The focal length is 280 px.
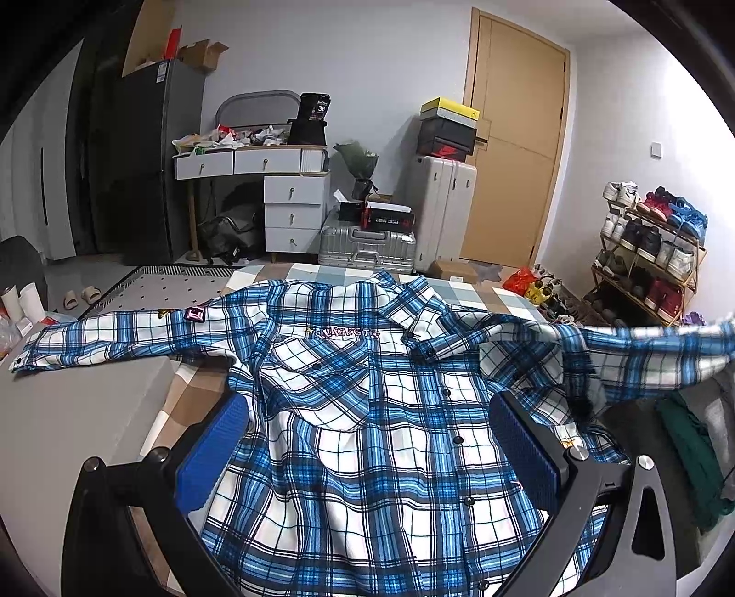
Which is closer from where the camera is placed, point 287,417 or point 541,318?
point 287,417

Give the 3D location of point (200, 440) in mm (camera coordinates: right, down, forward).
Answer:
(-50, 37, 69)

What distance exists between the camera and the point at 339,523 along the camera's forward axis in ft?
0.619

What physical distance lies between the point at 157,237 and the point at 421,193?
161.2cm

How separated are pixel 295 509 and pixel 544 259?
243.0cm

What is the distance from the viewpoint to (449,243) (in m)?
1.520

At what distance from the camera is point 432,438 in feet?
0.947

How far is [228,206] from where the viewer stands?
166.7cm

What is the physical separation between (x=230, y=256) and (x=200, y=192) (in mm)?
527

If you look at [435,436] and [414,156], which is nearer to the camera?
[435,436]

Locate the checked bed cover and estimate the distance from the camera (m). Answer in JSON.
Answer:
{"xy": [459, 288], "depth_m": 0.653}

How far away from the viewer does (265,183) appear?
131.9cm

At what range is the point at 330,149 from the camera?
153.7cm

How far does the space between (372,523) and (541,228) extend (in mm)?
2376

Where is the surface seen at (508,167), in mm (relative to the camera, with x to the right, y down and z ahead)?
(1022, -1075, 1682)

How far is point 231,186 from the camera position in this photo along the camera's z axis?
161.8 centimetres

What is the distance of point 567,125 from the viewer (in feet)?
4.642

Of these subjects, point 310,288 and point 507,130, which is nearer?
point 310,288
